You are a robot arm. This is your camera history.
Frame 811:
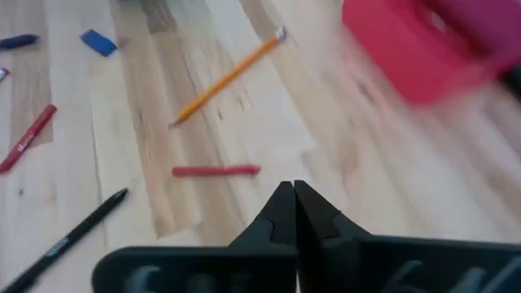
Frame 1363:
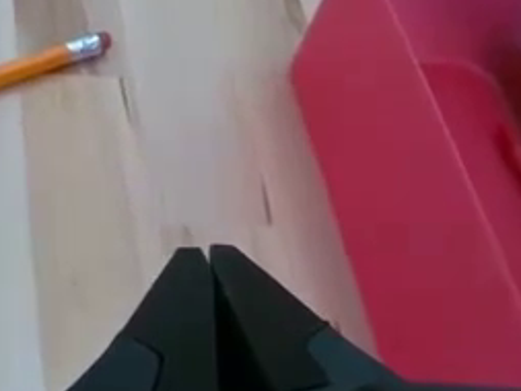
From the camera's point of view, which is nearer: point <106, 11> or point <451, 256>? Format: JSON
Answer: {"answer": "point <451, 256>"}
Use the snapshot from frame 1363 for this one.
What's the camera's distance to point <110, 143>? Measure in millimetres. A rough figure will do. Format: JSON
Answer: {"answer_mm": 231}
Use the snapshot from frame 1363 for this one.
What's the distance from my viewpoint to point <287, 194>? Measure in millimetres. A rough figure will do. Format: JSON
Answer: {"answer_mm": 254}
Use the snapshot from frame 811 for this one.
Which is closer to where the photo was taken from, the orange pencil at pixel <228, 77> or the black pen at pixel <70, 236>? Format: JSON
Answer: {"answer": "black pen"}
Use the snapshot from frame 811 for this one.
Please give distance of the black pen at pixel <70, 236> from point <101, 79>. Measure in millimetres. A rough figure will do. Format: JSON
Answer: {"answer_mm": 185}
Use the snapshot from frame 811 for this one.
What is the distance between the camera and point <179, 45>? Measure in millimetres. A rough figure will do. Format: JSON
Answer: {"answer_mm": 340}
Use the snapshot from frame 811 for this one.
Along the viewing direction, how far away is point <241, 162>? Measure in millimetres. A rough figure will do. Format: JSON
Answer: {"answer_mm": 266}
